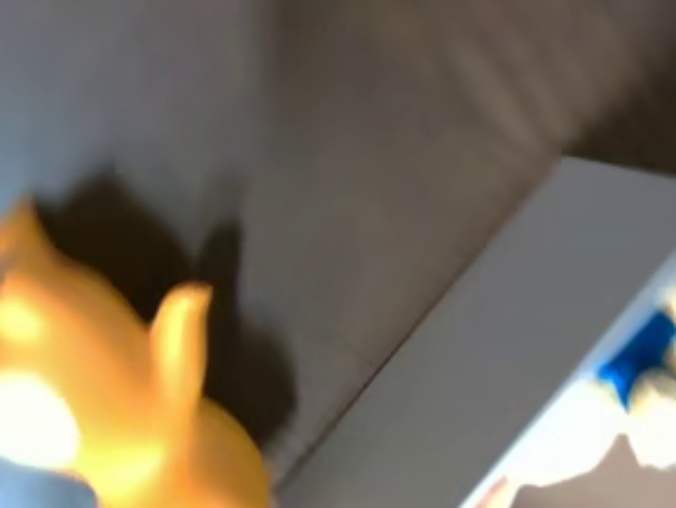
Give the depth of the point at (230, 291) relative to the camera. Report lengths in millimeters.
293 millimeters
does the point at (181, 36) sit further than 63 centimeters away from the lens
no
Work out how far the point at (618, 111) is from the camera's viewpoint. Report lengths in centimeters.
31.5 centimeters
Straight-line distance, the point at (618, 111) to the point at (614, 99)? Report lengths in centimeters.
0.5 centimeters
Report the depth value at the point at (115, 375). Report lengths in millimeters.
232 millimeters
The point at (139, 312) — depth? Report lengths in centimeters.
28.6 centimeters
